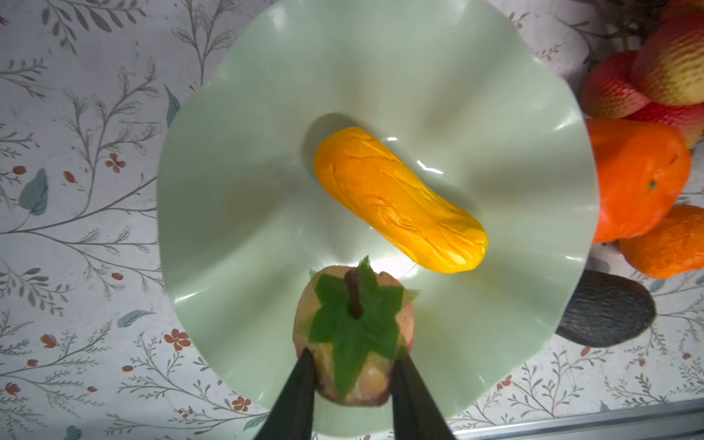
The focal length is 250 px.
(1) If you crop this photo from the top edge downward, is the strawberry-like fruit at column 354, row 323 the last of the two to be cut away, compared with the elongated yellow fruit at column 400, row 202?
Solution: yes
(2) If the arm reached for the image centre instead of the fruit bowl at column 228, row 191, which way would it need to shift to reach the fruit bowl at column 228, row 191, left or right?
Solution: left
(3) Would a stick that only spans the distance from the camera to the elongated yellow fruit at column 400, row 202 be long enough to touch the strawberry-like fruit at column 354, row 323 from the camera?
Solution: yes
